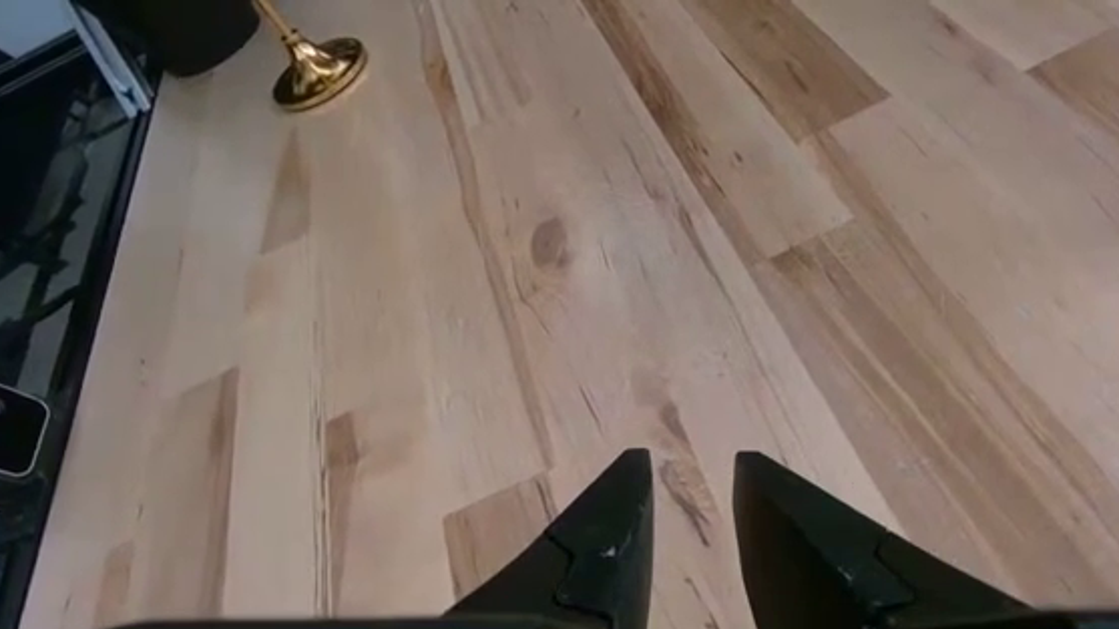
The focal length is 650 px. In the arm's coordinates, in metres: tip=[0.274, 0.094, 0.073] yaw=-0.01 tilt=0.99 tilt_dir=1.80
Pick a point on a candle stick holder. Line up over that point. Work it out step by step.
Candle stick holder: at (328, 63)
Going straight down, the gripper lands at: (793, 605)
Gap right in the picture ≈ -0.250 m
Gap up in the picture ≈ 0.355 m
Picture right, in the arm's axes = (cos(yaw), sin(yaw)) = (cos(-0.01), sin(-0.01)) = (1.000, -0.010)
Picture up, in the arm's axes = (-sin(yaw), cos(yaw)) = (0.010, 1.000)
Move = gap right · picture right + gap up · picture up = -0.250 · (1.000, -0.010) + 0.355 · (0.010, 1.000) = (-0.246, 0.357) m
Target = tip + move = (0.274, 0.094) + (-0.246, 0.357) = (0.028, 0.451) m
Distance to move = √((-0.246)² + 0.357²) = 0.434 m
Lined up to begin with (within 0.02 m)? 0.434 ≥ 0.02, so no
